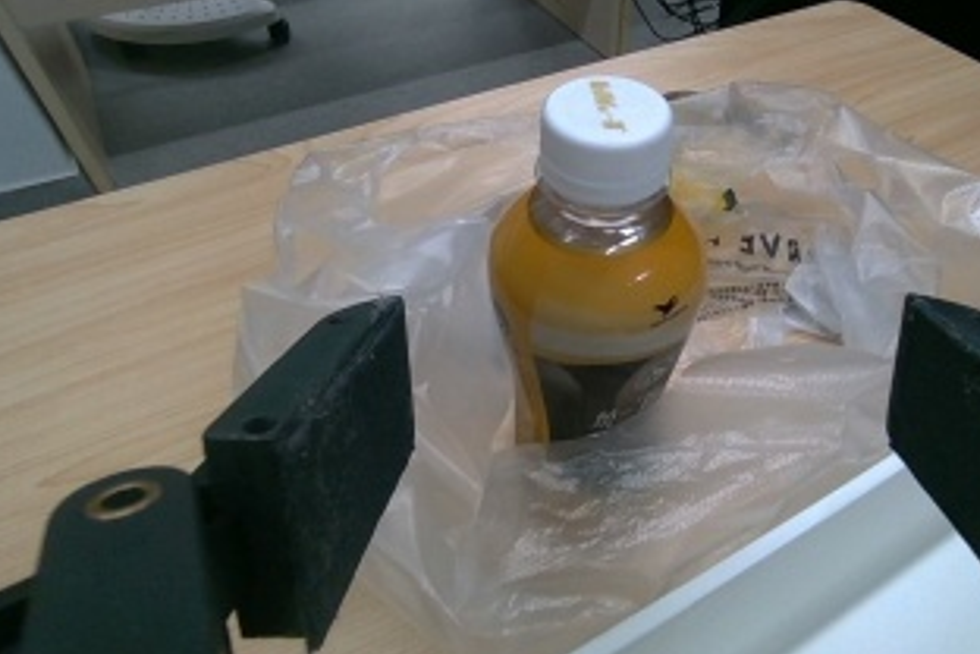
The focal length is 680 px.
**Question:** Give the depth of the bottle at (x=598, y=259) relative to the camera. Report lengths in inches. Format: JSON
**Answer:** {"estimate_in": 6.4}

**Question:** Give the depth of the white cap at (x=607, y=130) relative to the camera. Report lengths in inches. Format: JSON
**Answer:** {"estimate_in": 5.8}

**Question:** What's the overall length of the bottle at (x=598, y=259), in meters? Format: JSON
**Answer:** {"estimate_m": 0.085}

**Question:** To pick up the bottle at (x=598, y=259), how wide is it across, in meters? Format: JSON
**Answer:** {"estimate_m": 0.054}

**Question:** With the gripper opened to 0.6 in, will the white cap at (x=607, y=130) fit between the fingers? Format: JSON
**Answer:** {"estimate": false}

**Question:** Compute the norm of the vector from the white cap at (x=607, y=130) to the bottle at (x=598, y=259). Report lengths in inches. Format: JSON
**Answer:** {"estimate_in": 1.2}

